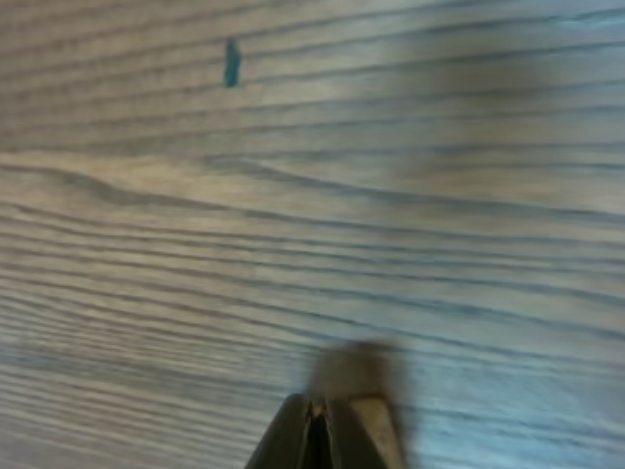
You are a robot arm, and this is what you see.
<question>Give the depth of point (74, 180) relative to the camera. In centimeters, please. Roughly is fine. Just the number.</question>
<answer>19</answer>
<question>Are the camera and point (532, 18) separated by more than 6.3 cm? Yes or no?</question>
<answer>yes</answer>
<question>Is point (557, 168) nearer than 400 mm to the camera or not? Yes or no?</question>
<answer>yes</answer>
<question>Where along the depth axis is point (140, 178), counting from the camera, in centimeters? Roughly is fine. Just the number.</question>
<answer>19</answer>
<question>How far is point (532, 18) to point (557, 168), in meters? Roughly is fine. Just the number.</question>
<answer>0.04</answer>
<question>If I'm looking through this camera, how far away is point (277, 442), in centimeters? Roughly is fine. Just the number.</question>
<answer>8</answer>
